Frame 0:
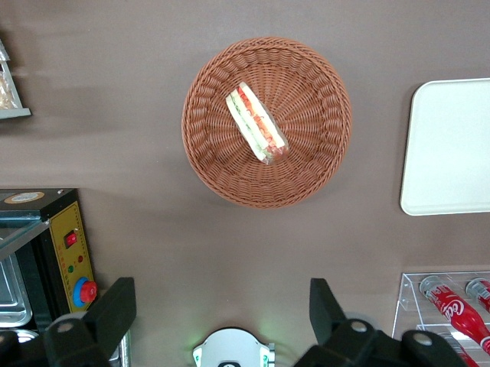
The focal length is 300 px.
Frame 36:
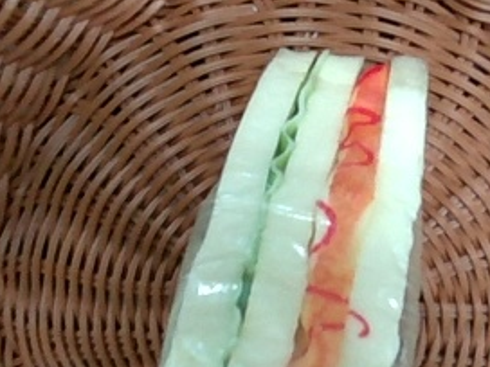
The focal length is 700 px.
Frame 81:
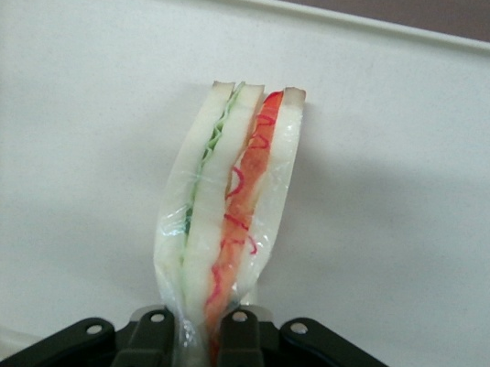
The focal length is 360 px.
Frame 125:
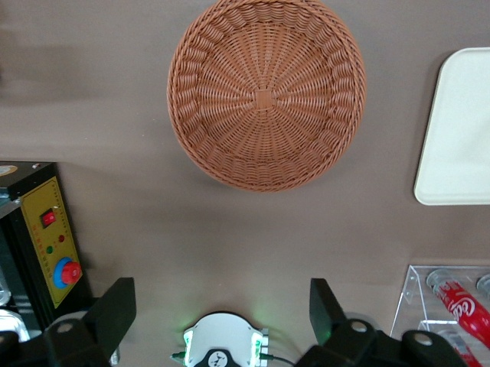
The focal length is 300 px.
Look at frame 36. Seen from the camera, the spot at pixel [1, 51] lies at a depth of 21 cm.
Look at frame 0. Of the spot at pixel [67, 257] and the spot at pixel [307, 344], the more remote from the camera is the spot at pixel [307, 344].
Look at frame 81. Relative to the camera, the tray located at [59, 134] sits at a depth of 22 cm.
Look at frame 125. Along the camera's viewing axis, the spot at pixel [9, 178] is 47 cm out.
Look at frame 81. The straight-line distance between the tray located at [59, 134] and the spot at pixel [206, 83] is 10 cm.
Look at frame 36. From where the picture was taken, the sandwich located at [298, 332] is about 15 cm away.
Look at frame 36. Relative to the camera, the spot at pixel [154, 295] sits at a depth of 24 cm.
